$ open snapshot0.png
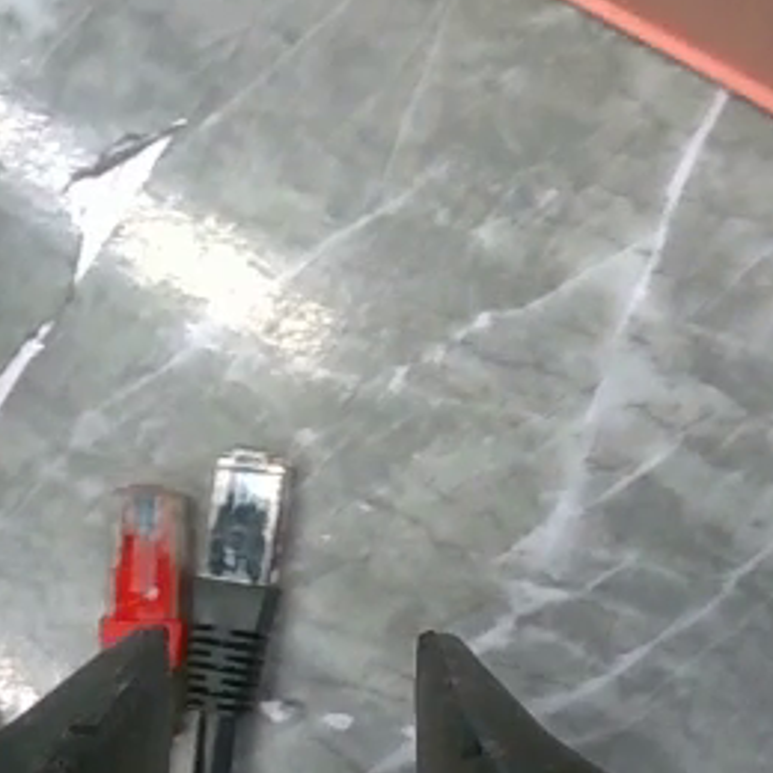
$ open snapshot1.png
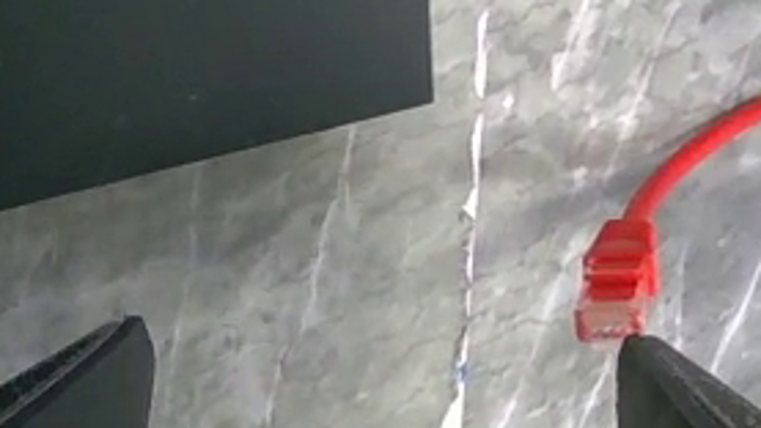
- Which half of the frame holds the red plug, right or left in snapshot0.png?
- left
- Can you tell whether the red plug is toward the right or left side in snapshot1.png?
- right
